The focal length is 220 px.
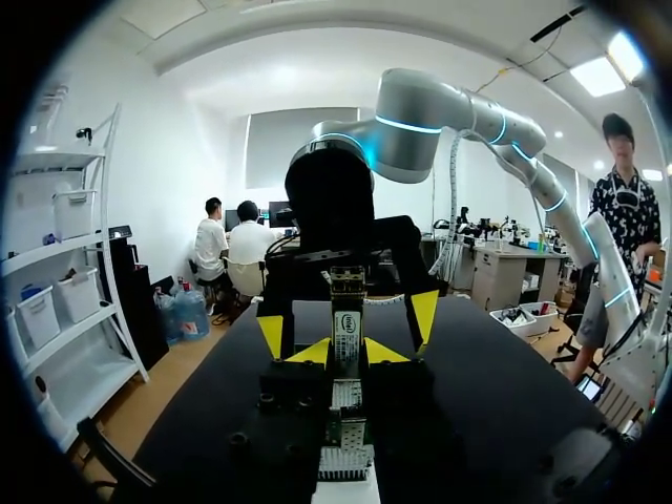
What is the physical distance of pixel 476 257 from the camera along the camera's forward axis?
1862mm

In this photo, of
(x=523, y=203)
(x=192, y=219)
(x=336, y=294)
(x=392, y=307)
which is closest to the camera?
(x=336, y=294)

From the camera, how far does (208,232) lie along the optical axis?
1.908 meters

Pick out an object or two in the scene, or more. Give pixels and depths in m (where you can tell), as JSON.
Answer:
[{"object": "card", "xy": [341, 442]}, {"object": "module", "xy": [345, 329], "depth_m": 0.099}]

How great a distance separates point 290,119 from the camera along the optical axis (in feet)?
8.721

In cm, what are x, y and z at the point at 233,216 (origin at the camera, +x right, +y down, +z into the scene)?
(-162.7, -58.0, 286.5)

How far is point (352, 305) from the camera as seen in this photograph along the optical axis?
9.7 cm

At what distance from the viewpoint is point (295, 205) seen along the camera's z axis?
0.560ft

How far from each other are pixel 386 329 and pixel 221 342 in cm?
37.7

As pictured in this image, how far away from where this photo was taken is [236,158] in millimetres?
2769

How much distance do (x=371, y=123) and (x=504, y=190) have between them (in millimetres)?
3430

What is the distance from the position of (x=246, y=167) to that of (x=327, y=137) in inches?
123.01

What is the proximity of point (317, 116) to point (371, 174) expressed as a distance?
3169mm

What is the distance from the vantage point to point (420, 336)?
127 mm

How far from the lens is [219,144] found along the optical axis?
2524 mm

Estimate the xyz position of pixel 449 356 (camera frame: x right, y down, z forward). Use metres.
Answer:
(0.203, 0.195, 0.368)

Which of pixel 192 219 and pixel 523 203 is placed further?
pixel 523 203

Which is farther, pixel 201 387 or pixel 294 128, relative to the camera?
pixel 294 128
